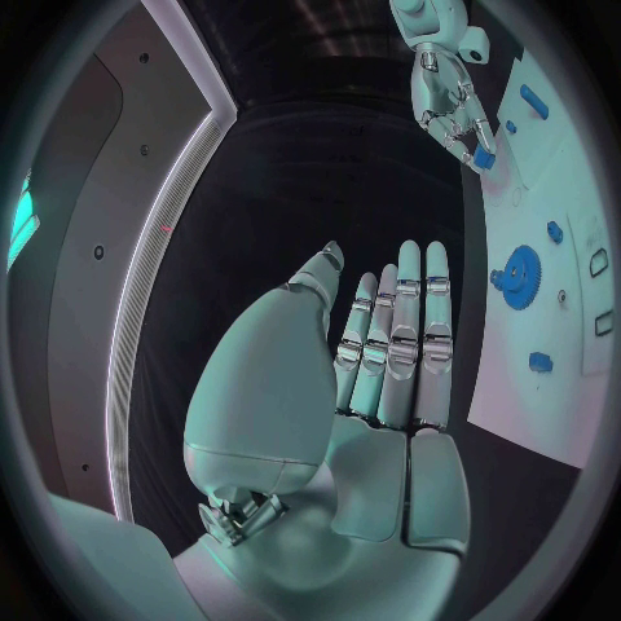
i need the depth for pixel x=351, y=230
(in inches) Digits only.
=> 24.4
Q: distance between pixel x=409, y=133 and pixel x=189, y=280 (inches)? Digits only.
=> 51.6
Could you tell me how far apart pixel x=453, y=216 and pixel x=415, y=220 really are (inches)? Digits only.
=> 6.8
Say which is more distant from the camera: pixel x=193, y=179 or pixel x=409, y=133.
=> pixel x=193, y=179
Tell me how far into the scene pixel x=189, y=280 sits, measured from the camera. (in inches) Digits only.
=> 32.0
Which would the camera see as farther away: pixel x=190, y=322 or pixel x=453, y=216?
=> pixel x=190, y=322
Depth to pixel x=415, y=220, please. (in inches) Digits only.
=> 22.1
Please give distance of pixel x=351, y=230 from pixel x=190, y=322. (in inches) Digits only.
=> 31.9
